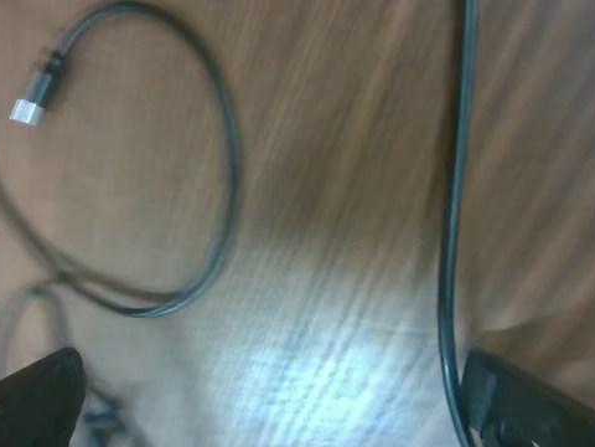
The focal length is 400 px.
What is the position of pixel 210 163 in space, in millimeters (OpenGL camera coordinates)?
(-28, 19, -128)

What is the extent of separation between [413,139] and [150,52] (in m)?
0.094

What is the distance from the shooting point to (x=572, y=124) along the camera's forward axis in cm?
8.1

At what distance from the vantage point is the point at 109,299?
16.7 cm

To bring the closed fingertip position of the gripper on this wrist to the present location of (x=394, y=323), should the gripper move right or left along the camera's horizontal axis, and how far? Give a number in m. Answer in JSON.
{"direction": "right", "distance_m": 0.030}

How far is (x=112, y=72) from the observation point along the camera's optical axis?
0.145 metres

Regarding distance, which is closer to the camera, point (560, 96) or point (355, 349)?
point (560, 96)

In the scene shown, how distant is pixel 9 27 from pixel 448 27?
0.191 metres

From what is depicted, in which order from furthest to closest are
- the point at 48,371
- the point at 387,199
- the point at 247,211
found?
the point at 247,211 > the point at 387,199 > the point at 48,371

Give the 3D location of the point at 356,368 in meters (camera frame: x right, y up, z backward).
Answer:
(0.016, -0.041, -0.114)

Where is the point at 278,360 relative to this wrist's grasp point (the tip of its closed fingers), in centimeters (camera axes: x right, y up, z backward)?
(-0.2, -0.9, -3.2)

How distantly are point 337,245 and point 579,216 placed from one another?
0.054 metres

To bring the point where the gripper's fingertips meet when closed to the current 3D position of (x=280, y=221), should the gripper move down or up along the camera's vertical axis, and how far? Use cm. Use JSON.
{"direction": "up", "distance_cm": 3.5}

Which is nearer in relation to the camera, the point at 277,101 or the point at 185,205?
the point at 277,101

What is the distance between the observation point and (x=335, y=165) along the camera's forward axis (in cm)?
10.7

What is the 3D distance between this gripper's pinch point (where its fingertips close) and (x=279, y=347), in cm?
3.1

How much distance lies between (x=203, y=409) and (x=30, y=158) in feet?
0.455

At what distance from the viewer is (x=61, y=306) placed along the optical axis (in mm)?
187

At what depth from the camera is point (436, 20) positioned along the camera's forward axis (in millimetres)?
90

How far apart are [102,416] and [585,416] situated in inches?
7.53

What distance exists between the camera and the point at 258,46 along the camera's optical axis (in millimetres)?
113

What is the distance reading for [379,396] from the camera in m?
0.111

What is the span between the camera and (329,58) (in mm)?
104

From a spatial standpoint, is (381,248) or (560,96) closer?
(560,96)

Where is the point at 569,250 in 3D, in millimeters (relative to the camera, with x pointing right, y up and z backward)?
(56, -6, -85)

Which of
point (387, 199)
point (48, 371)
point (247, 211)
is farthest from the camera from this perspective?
point (247, 211)
